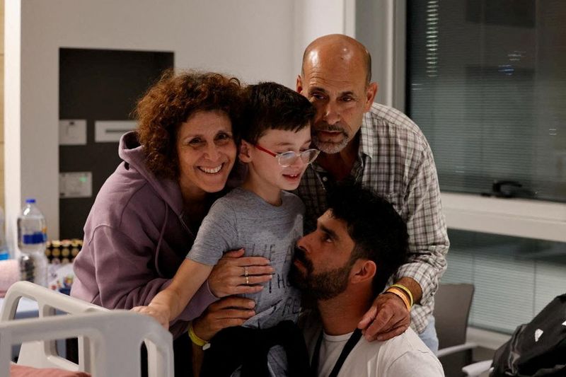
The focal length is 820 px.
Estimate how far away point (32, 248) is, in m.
3.490
